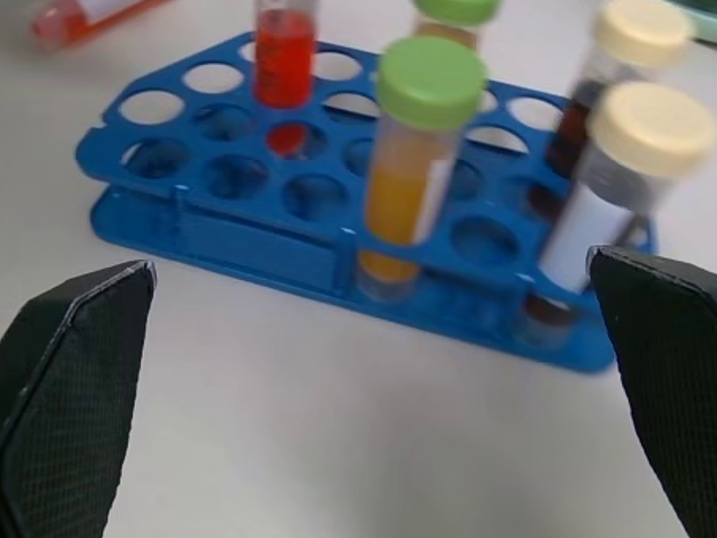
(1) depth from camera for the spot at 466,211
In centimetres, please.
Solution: 25.9 centimeters.
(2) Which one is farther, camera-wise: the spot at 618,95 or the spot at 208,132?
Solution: The spot at 208,132.
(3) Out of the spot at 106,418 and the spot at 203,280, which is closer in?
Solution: The spot at 106,418.
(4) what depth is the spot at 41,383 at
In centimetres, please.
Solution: 6.1 centimeters.
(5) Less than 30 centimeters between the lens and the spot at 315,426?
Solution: Yes.
